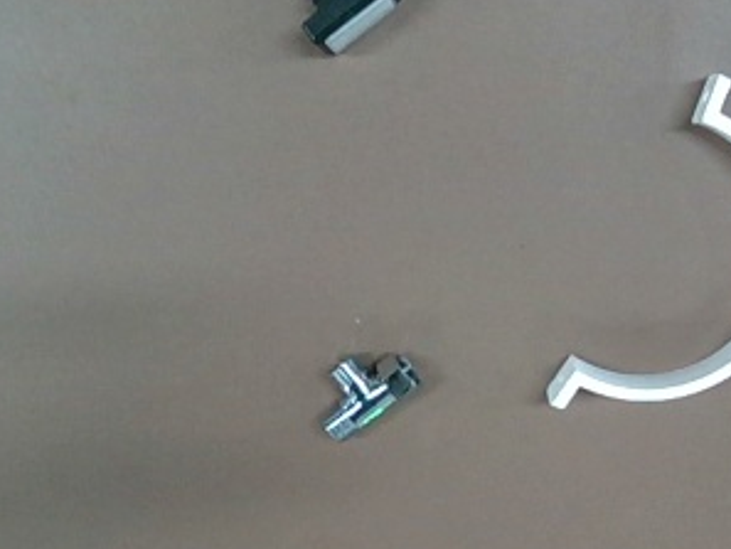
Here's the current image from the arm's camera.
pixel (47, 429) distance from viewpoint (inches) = 22.1
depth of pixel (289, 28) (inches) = 20.2
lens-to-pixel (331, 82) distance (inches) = 20.3
